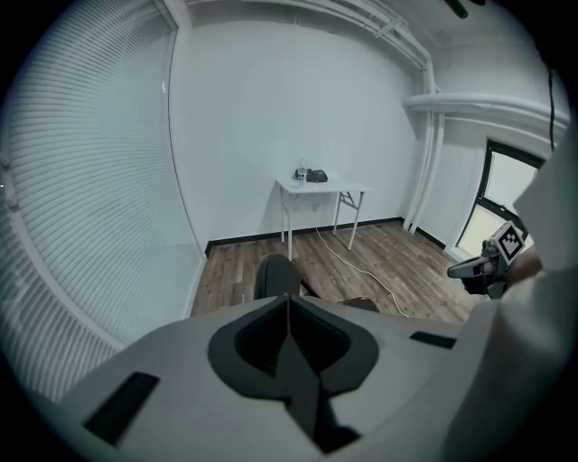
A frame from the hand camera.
depth reading for the spot at (220, 260): 141 cm.
the spot at (336, 301) camera range: 99 cm.
the spot at (393, 195) vs the spot at (174, 247) depth delta: 103 cm.
depth to the spot at (283, 195): 147 cm.
the spot at (174, 247)–the spot at (336, 301) distance: 133 cm.
